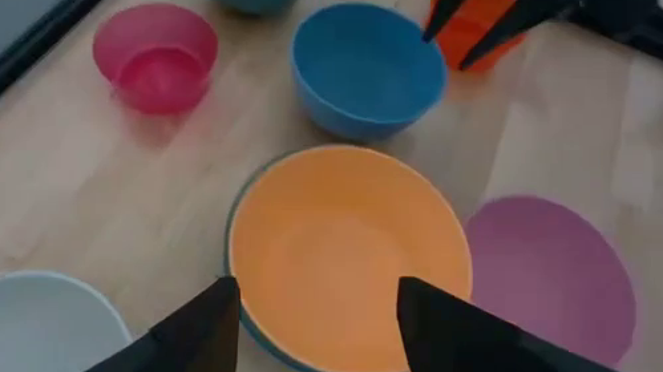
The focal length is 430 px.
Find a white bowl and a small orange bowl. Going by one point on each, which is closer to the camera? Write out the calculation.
White bowl: pixel (25, 327), depth ≈ 31.4 cm
Small orange bowl: pixel (344, 225), depth ≈ 37.0 cm
Compare the depths: 31.4 < 37.0
Closer: white bowl
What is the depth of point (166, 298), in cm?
35.8
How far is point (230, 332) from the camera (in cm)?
9.2
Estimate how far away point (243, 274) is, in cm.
31.4
